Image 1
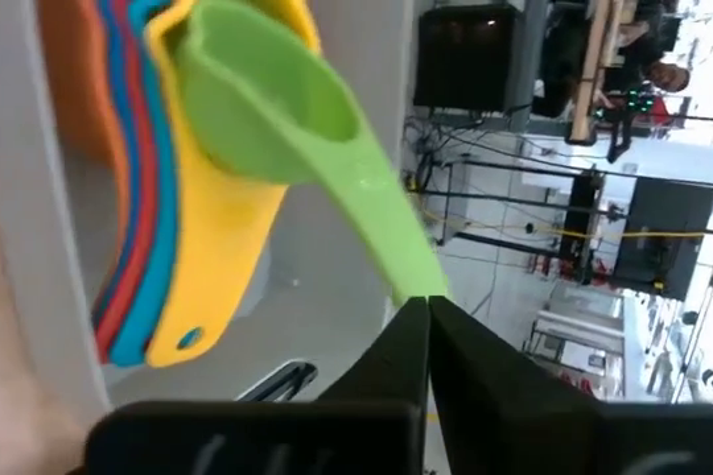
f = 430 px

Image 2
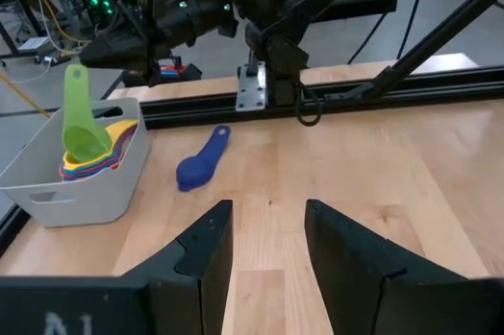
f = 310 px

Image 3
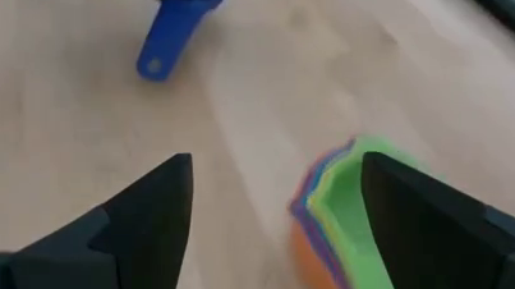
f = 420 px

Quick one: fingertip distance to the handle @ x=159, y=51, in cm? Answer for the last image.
23.8 cm
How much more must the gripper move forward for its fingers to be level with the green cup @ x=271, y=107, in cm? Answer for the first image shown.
2.2 cm
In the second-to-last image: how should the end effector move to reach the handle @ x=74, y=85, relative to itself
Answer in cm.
19.9 cm to the left / 2.0 cm up / 26.4 cm forward
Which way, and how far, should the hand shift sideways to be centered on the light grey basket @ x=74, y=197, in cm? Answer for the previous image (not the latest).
20.3 cm to the left
